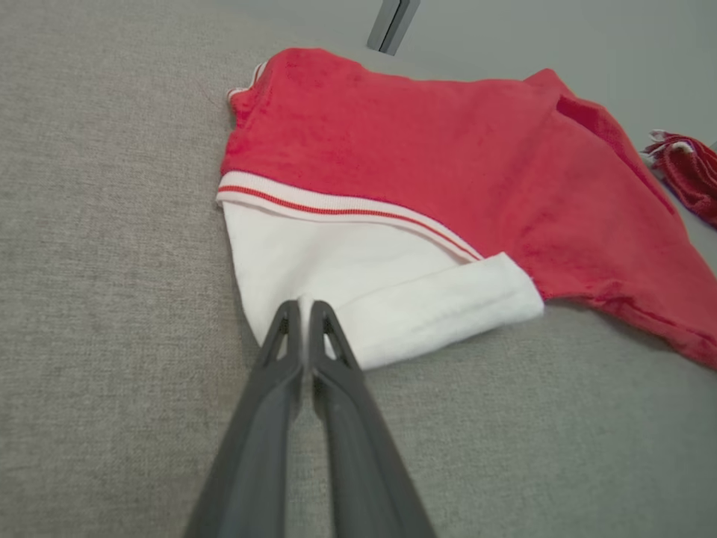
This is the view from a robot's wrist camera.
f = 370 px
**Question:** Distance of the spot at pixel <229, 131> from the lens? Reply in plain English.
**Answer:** Looking through the camera, the spot at pixel <229, 131> is about 196 millimetres away.

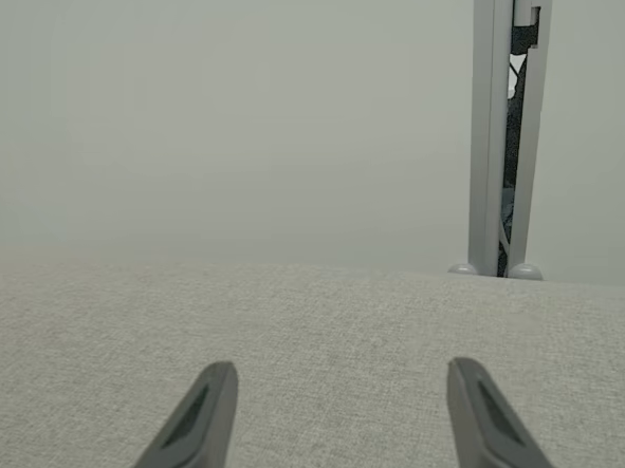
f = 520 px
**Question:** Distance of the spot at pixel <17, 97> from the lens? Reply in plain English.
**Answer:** Looking through the camera, the spot at pixel <17, 97> is about 756 millimetres away.

